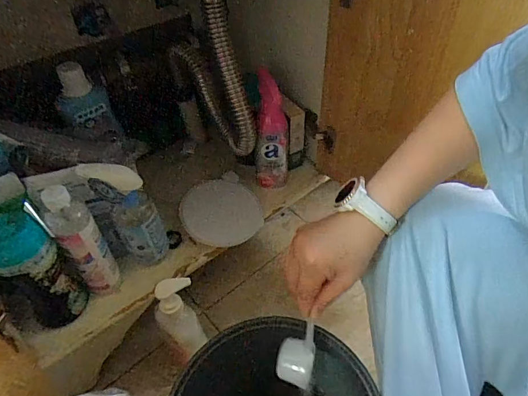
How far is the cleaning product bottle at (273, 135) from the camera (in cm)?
73.2
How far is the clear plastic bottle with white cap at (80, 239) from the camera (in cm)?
55.2
